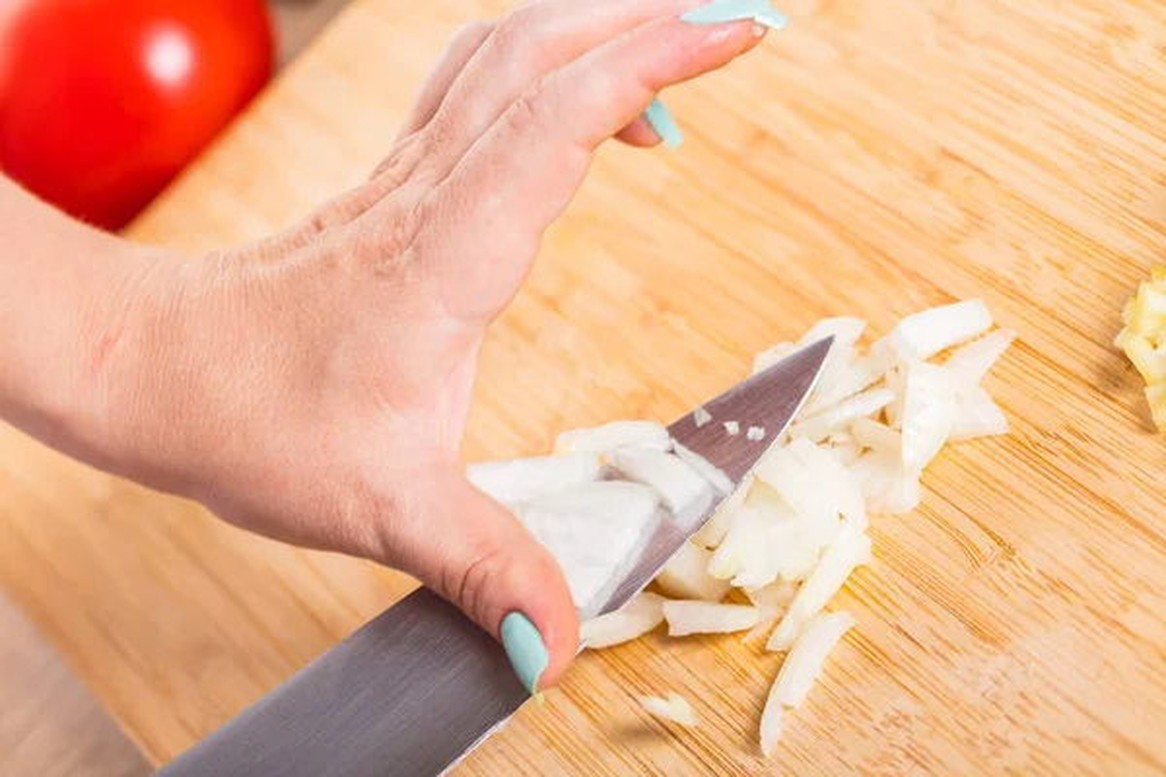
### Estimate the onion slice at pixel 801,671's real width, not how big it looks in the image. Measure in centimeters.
0.7 cm.

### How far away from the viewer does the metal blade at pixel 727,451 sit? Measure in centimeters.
36.9 cm.

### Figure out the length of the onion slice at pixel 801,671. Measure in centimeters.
3.1 cm.

